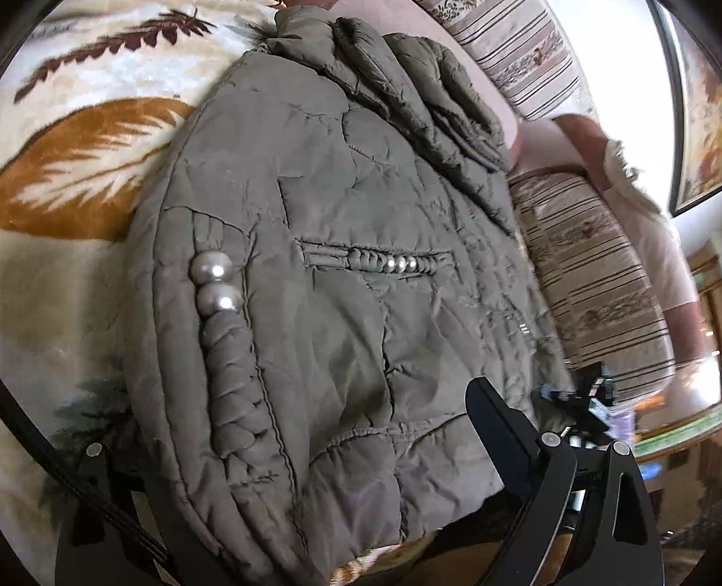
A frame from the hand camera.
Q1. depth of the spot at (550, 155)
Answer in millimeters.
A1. 720

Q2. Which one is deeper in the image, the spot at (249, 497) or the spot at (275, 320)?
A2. spot at (275, 320)

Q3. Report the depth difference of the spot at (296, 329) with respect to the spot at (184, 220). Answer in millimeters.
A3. 23

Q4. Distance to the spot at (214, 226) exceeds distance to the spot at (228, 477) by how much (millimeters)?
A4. 28

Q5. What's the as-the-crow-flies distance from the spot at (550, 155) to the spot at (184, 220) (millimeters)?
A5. 1053

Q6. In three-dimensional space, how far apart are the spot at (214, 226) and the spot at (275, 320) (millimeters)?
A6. 42

